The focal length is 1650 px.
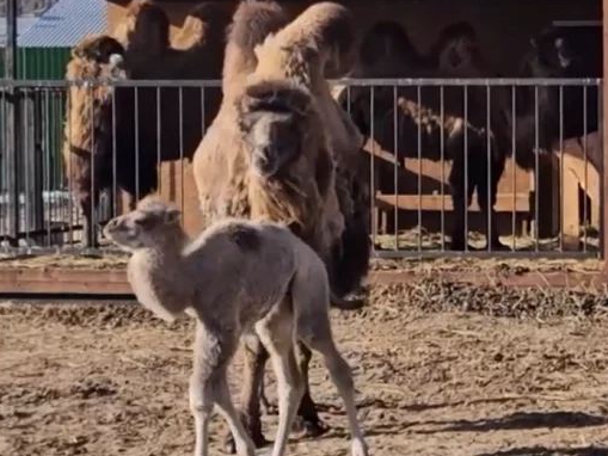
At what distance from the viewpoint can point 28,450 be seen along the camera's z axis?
23.4 feet

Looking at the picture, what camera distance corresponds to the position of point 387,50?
1446 cm

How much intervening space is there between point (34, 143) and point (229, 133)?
643cm

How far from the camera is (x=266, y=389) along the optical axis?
8546 millimetres

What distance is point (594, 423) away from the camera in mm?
7580

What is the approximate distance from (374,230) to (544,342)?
371 cm

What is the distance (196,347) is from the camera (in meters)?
6.20

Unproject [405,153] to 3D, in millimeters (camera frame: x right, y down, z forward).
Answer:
(905, -666, 14715)

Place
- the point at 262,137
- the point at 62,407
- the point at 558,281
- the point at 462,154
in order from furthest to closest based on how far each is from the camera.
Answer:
the point at 462,154 > the point at 558,281 > the point at 62,407 > the point at 262,137

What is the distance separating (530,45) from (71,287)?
5.97 meters

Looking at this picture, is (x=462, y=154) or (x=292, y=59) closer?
(x=292, y=59)

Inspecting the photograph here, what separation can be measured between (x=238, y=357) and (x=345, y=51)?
2122mm

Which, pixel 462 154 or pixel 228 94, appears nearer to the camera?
pixel 228 94

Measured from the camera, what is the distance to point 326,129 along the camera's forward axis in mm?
7454

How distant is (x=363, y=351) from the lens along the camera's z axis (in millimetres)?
9895

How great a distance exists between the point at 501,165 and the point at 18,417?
272 inches

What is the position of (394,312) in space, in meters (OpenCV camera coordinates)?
(0.62, 0.57, 11.22)

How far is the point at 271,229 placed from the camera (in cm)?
652

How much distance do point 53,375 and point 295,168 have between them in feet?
9.20

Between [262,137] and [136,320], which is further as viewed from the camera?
[136,320]

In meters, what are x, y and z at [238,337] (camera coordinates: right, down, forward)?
(-0.25, 0.41, 6.20)

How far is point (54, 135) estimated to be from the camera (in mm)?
15313

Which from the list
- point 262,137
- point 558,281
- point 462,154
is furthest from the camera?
point 462,154
